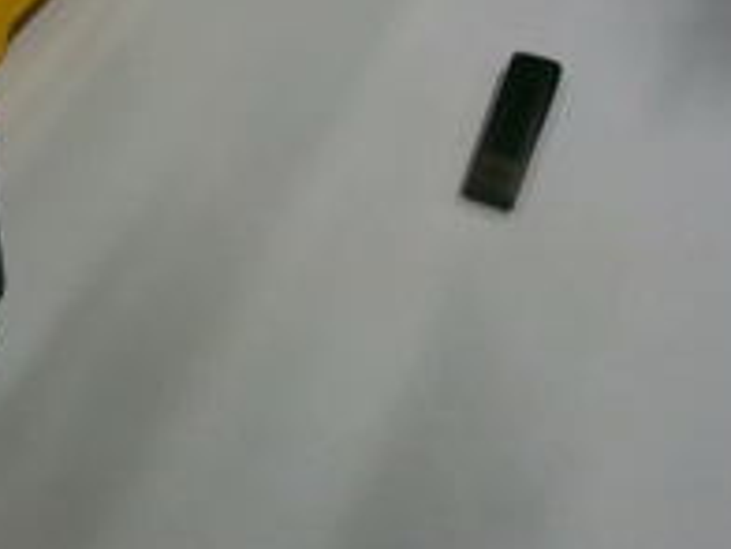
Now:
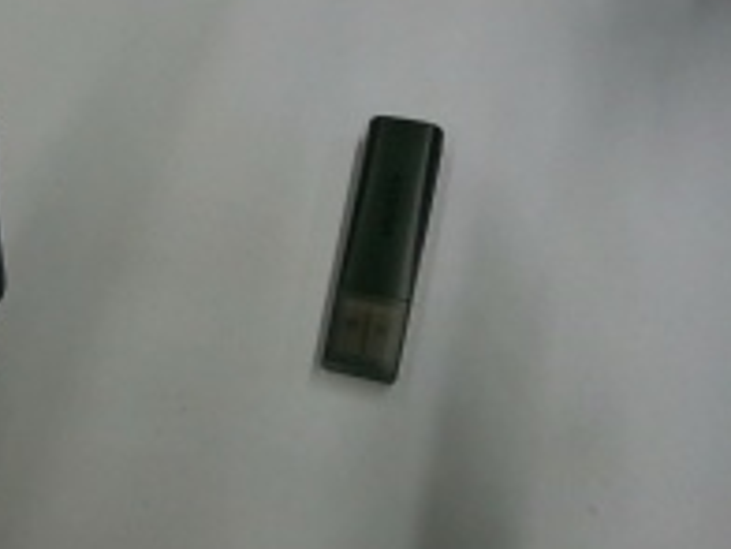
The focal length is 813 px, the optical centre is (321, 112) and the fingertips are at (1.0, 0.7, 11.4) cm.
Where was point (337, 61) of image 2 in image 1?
[492, 17]
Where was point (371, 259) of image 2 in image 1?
[505, 134]
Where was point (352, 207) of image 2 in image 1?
[493, 107]
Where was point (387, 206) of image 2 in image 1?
[519, 106]
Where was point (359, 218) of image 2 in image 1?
[498, 114]
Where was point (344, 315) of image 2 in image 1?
[483, 165]
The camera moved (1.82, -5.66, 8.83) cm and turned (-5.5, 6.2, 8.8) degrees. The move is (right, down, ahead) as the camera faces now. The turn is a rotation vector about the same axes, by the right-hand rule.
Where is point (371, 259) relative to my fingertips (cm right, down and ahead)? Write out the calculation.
Match in image 1: (505, 134)
Lens distortion: small
Without the rotation = (505, 134) rotated by (5.5, -6.2, -8.8) degrees = (410, 35)
Disparity in y = 35 − 259 = -224 px
Pixels from centre = 35 − 112 = -77 px
Depth = (focal length × move down − pixels from centre × move ahead) ÷ disparity = (813 × (-5.66) − (-77) × 8.83) ÷ (-224) = (-4601.58 − (-679.91)) ÷ (-224) = -3921.67 ÷ (-224) = 17.5 cm
Right of the camera = (x − centre x) × depth ÷ focal length = (371 − 321) × 17.5 ÷ 813 = 1.1 cm
Down from the camera = (y − centre y) × depth ÷ focal length = (259 − 112) × 17.5 ÷ 813 = 3.2 cm
Offset = (right, down, depth) − fingertips = (1.1, 3.2, 17.5) − (1.0, 0.7, 11.4) = (0.1, 2.5, 6.1) cm
Would the fingertips close on that exact spot? no
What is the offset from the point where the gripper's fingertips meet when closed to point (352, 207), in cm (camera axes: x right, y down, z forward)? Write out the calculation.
Match in image 1: (493, 107)
Lens distortion: small
Without the rotation = (493, 107) rotated by (5.5, -6.2, -8.8) degrees = (395, 10)
Disparity in y = 10 − 207 = -197 px
Pixels from centre = 10 − 112 = -102 px
Depth = (focal length × move down − pixels from centre × move ahead) ÷ disparity = (813 × (-5.66) − (-102) × 8.83) ÷ (-197) = (-4601.58 − (-900.66)) ÷ (-197) = -3700.92 ÷ (-197) = 18.8 cm
Right of the camera = (x − centre x) × depth ÷ focal length = (352 − 321) × 18.8 ÷ 813 = 0.7 cm
Down from the camera = (y − centre y) × depth ÷ focal length = (207 − 112) × 18.8 ÷ 813 = 2.2 cm
Offset = (right, down, depth) − fingertips = (0.7, 2.2, 18.8) − (1.0, 0.7, 11.4) = (-0.3, 1.5, 7.4) cm
Would the fingertips close on that exact spot? no
